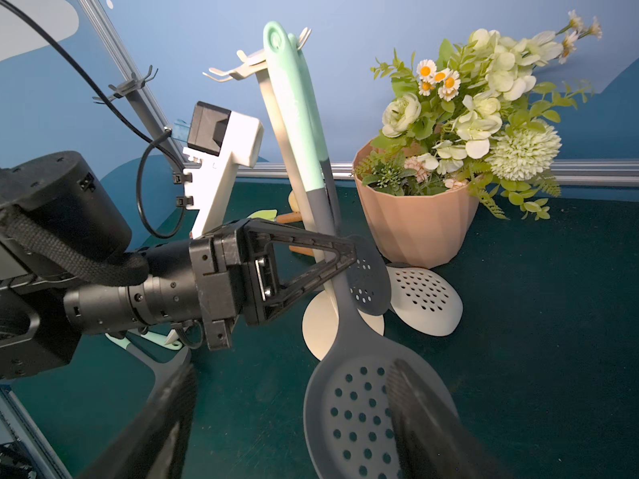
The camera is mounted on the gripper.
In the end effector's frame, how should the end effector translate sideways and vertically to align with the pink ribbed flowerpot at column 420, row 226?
Go 19.9cm right and 9.5cm down.
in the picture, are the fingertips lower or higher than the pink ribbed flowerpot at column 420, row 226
In the picture, the fingertips appear lower than the pink ribbed flowerpot at column 420, row 226.
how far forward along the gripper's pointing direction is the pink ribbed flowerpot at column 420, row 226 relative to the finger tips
Estimated 30.3cm.
